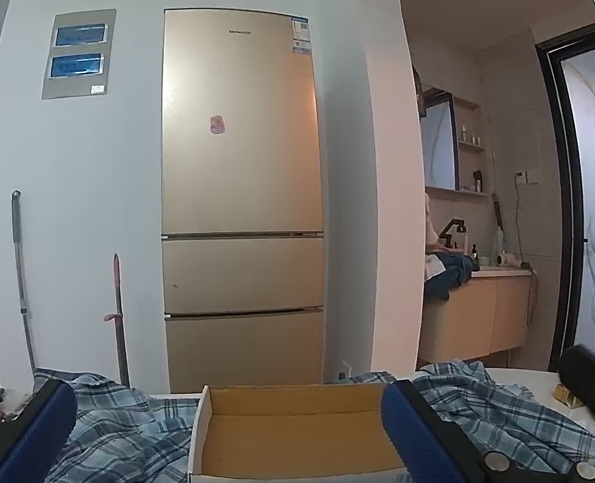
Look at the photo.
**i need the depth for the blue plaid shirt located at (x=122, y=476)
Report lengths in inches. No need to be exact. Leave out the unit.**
9

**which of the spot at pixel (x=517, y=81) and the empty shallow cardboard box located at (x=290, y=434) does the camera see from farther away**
spot at pixel (x=517, y=81)

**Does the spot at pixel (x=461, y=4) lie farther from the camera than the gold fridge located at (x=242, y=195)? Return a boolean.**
true

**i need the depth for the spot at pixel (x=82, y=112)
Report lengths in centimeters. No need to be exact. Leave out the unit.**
140

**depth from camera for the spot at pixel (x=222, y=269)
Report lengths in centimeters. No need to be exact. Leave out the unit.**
111

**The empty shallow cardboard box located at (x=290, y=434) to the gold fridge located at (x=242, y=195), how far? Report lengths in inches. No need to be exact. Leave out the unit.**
34

